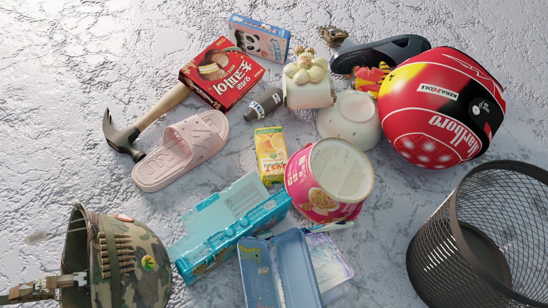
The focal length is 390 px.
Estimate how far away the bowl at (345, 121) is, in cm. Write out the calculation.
Edges: (315, 120), (379, 121)
True size ≈ 14.2 cm
Apparent size = √((379 − 315)² + (121 − 120)²) = 64 px
Depth = focal length × true size / apparent size = 390 × 14.2 / 64 = 86.5 cm
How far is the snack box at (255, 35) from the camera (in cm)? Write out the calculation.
Edges: (228, 29), (288, 48)
True size ≈ 15.7 cm
Apparent size = √((288 − 228)² + (48 − 29)²) = 63 px
Depth = focal length × true size / apparent size = 390 × 15.7 / 63 = 97.2 cm
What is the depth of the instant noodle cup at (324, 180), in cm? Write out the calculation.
Edges: (284, 179), (374, 179)
True size ≈ 17.5 cm
Apparent size = 374 − 284 = 90 px
Depth = focal length × true size / apparent size = 390 × 17.5 / 90 = 75.8 cm
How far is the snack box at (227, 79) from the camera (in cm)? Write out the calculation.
Edges: (197, 54), (244, 95)
True size ≈ 14.3 cm
Apparent size = √((244 − 197)² + (95 − 54)²) = 62 px
Depth = focal length × true size / apparent size = 390 × 14.3 / 62 = 90.0 cm
